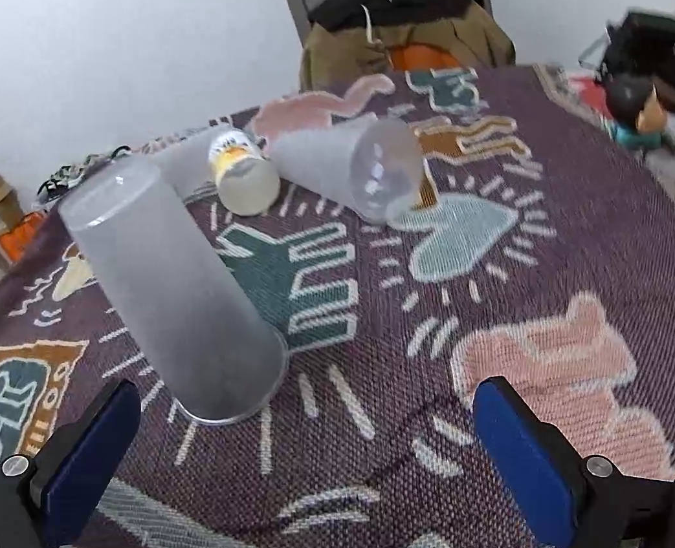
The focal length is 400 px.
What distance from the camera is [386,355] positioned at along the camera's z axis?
233mm

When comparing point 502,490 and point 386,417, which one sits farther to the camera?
point 386,417

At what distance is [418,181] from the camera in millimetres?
337

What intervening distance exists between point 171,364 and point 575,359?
0.226 meters

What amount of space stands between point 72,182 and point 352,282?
2.016m

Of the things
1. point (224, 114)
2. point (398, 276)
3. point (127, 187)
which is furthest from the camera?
point (224, 114)

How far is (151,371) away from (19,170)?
99.92 inches

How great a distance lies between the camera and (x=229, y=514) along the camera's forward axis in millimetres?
180

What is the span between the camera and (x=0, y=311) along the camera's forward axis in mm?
365

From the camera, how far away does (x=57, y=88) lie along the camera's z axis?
155.9cm

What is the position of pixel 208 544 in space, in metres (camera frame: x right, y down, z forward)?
(-0.065, 0.145, 0.168)

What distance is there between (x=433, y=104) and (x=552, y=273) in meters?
0.347

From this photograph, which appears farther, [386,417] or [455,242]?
[455,242]

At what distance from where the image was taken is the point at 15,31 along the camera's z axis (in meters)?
1.280

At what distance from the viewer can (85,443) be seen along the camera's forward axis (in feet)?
0.236

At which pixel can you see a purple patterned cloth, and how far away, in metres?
(590, 275), 0.228 metres

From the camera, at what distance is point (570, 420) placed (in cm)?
17.2

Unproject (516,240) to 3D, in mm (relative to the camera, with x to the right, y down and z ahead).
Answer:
(135, -24, 278)
